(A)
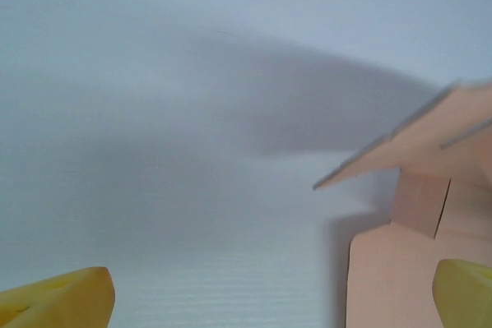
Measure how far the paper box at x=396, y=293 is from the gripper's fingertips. 19.2 cm in a straight line.
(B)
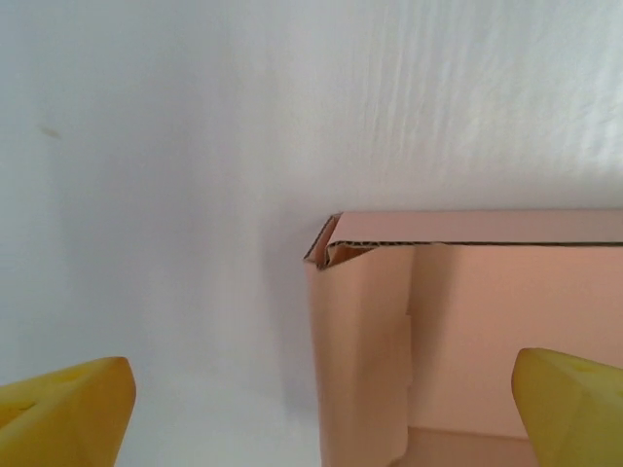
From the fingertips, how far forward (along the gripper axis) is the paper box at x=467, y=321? It's 4.7 cm.
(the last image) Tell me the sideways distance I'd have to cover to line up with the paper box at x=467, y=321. About 5.7 cm right.
